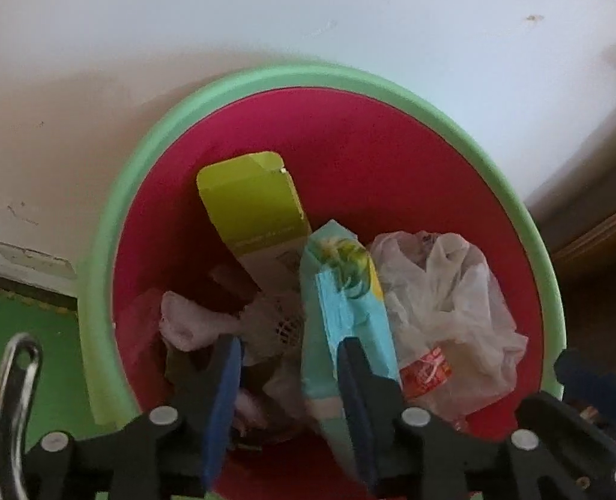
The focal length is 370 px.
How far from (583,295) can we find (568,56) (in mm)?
353

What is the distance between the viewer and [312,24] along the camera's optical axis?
174 millimetres

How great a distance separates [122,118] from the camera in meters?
0.240

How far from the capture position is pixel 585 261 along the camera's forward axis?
1.071 ft

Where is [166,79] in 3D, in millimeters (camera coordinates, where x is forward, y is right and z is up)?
(210, -92, 113)

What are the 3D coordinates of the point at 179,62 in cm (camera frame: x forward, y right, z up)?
(19.8, -7.9, 11.7)

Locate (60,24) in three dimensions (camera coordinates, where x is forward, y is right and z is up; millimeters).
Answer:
(162, -156, 145)

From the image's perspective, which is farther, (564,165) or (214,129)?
(564,165)

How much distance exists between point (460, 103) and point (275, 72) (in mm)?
121

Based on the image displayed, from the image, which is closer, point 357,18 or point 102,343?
point 102,343

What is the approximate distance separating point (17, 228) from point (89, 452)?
0.529 m

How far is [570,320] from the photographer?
1.321 ft

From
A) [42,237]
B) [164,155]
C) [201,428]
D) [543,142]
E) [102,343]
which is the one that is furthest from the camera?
[42,237]

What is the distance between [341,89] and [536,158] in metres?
0.170

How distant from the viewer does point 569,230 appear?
28.2 cm

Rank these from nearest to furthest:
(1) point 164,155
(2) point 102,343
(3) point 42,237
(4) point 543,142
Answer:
(2) point 102,343
(1) point 164,155
(4) point 543,142
(3) point 42,237

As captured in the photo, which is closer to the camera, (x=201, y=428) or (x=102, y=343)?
(x=201, y=428)

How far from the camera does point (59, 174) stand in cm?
30.5

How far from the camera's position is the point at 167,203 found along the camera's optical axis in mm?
181

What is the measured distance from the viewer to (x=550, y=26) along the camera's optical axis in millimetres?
147

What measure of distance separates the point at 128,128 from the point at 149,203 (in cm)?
13.0

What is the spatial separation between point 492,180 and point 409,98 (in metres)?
0.074

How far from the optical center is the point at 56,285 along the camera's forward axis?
2.111 feet
